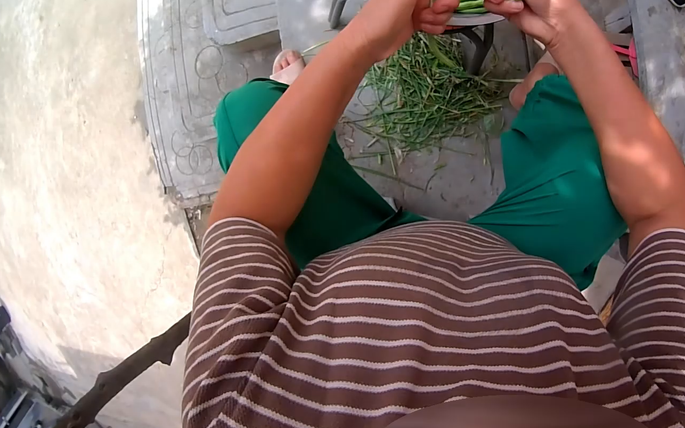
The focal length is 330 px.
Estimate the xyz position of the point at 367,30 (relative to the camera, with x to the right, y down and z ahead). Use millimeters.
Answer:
(16, -155, 248)

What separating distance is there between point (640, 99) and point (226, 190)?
1.338 feet

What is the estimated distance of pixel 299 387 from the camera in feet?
0.621

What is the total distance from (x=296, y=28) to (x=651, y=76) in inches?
30.69

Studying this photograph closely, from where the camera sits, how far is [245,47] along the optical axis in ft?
3.258

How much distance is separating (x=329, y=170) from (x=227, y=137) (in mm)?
135

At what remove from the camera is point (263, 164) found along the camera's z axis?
299mm

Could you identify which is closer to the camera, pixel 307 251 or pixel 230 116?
pixel 230 116

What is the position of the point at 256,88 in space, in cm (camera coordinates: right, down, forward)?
(-10.5, -14.6, 35.9)

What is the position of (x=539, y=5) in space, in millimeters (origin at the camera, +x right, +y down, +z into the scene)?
(164, -187, 207)

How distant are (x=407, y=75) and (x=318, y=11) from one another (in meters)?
0.290

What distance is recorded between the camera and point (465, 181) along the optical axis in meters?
0.834

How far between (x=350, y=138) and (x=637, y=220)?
0.691 m

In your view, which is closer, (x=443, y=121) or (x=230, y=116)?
(x=230, y=116)

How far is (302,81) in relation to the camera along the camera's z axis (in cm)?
28.1

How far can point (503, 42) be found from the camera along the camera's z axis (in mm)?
701

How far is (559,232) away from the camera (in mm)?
353

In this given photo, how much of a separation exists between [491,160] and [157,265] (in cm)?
187.3

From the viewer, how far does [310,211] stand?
40.3cm

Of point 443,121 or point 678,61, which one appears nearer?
point 678,61

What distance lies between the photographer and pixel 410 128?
2.650 feet
